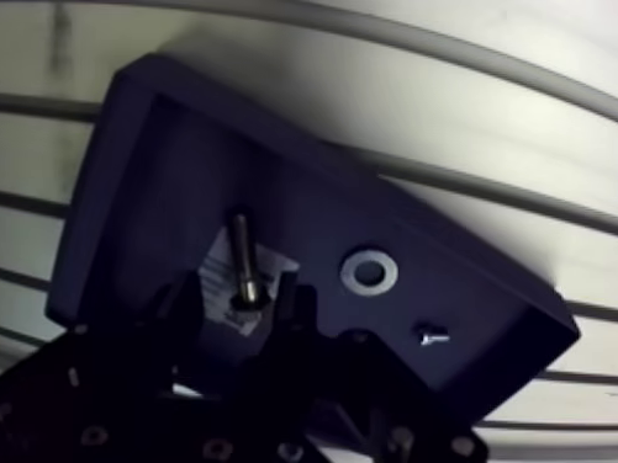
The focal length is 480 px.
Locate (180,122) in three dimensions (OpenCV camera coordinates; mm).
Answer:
(-47, -40, 167)

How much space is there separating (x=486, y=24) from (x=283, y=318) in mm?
121

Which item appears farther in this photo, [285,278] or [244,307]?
[244,307]

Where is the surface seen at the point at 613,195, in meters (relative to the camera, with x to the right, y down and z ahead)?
(0.133, -0.017, 0.176)

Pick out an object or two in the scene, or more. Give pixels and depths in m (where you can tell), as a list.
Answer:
- white label [270, 265]
- small screw [432, 331]: 0.209 m

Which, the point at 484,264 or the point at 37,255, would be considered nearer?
the point at 484,264

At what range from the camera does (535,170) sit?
174mm

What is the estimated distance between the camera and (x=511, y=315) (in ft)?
0.678

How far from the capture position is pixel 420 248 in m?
0.190

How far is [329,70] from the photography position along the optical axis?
0.160m

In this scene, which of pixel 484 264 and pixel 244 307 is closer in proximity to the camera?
pixel 484 264

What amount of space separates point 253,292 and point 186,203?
4.5cm

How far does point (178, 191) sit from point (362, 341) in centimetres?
9.8

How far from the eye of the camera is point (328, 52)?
15.7 cm

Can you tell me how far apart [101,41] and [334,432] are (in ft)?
0.706

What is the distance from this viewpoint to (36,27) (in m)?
0.152

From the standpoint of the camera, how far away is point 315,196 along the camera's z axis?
18.1 cm

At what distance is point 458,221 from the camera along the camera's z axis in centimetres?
18.9
